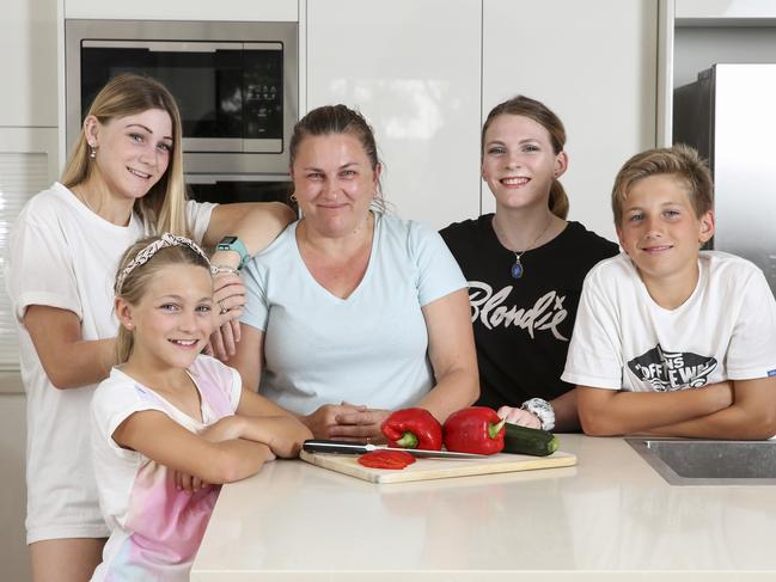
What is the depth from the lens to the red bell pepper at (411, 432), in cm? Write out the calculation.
Opposite edges: (380, 428), (442, 432)
True size across the view ≈ 9.5 cm
Size in the image = √((442 − 380)² + (432 − 428)²) = 62 px
Focal length ≈ 1040 px
Depth = focal length × true size / size in the image = 1040 × 9.5 / 62 = 159.4 cm
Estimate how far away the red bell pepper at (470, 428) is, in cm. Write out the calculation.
Opposite edges: (442, 430), (505, 431)
True size across the view ≈ 9.6 cm
Size in the image = √((505 − 442)² + (431 − 430)²) = 63 px
Depth = focal length × true size / size in the image = 1040 × 9.6 / 63 = 158.5 cm
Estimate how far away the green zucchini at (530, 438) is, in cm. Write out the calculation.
Opposite edges: (504, 438), (558, 444)
True size across the view ≈ 8.3 cm
Size in the image = √((558 − 504)² + (444 − 438)²) = 54 px
Depth = focal length × true size / size in the image = 1040 × 8.3 / 54 = 159.9 cm
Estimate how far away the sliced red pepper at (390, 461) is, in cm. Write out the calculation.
Opposite edges: (357, 459), (414, 462)
True size across the view ≈ 8.1 cm
Size in the image = √((414 − 357)² + (462 − 459)²) = 57 px
Depth = focal length × true size / size in the image = 1040 × 8.1 / 57 = 147.8 cm
